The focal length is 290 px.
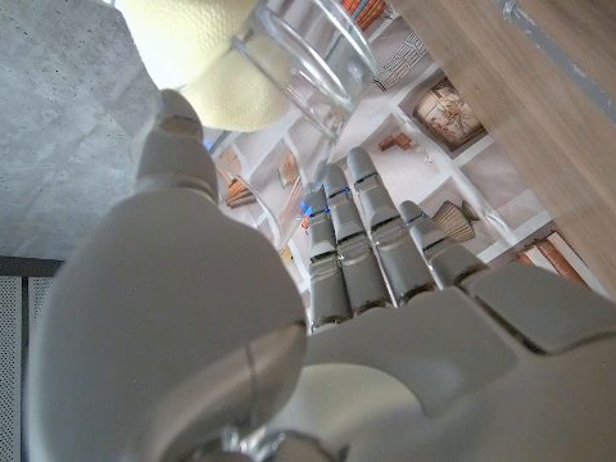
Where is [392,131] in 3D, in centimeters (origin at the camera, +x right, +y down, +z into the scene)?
(17.7, -19.0, 58.5)

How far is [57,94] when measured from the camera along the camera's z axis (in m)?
0.820

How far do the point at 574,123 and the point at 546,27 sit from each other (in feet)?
0.276

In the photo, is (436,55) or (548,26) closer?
(548,26)

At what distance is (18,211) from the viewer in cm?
108.2

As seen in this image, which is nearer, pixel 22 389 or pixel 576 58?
pixel 576 58

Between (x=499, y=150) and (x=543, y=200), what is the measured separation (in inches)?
4.16

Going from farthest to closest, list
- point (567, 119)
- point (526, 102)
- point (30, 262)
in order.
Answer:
1. point (30, 262)
2. point (526, 102)
3. point (567, 119)

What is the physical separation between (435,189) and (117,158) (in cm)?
104.5

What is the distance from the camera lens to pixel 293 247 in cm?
67.3

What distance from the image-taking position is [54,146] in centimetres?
93.6

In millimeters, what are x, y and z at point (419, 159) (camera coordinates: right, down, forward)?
(215, -125, 533)

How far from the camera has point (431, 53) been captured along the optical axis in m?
0.538

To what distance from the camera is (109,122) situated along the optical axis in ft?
3.072

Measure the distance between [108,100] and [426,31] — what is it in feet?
2.825

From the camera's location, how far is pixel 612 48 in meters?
0.168

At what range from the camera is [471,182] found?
473 millimetres

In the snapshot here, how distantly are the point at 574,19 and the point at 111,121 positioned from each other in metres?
1.091

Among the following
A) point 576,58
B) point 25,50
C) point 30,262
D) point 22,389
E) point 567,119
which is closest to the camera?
point 576,58

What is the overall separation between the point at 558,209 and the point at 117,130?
1.141 meters

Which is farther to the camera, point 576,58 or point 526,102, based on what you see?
point 526,102

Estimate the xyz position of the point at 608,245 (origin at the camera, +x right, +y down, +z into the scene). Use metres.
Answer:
(0.341, 0.015, 0.292)

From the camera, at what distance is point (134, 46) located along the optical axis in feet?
2.589
